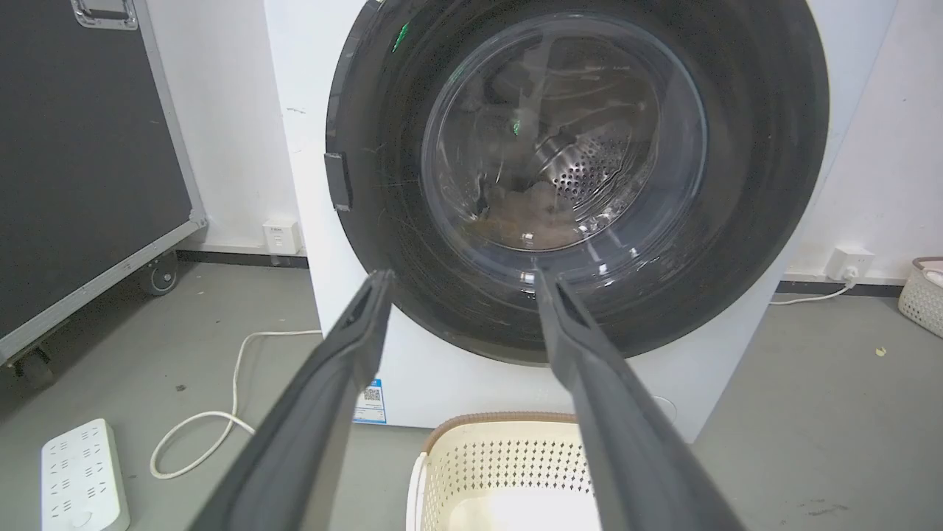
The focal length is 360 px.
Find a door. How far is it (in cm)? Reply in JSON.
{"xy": [751, 184], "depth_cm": 35.7}
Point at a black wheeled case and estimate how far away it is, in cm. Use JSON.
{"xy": [73, 147], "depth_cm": 69.1}
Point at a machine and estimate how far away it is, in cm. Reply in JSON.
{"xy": [301, 147], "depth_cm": 40.3}
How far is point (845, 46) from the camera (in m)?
0.323
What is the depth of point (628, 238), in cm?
46.5
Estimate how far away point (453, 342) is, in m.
0.479
